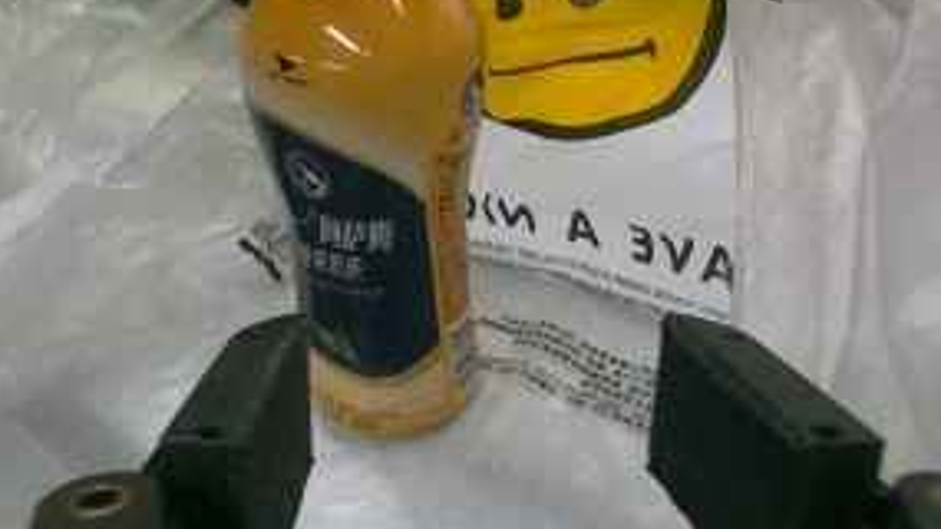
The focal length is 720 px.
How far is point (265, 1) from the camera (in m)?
0.157
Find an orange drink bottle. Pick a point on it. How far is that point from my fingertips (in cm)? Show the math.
Where the fingertips would meet: pixel (481, 362), depth: about 11.2 cm
Orange drink bottle: pixel (374, 190), depth: about 17.2 cm
Ahead = object depth - fingertip depth = 17.2 - 11.2 = 6.0 cm
Right of the fingertips: about -2.1 cm
Down from the fingertips: about -3.8 cm
Straight-line distance = sqrt(ahead^2 + right^2 + down^2) = sqrt(6.0^2 + (-2.1)^2 + (-3.8)^2) = 7.4 cm
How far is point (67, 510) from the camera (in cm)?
6.6
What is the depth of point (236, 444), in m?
0.072
